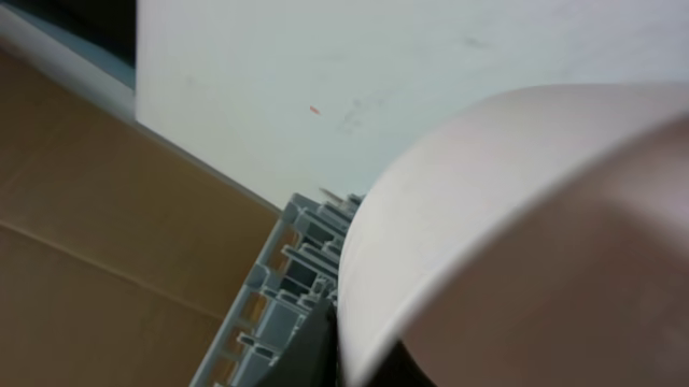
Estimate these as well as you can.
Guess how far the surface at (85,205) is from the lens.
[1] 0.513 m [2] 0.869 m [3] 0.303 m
1
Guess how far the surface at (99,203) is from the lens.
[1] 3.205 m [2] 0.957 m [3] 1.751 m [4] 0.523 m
4
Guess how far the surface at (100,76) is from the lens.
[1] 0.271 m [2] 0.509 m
2
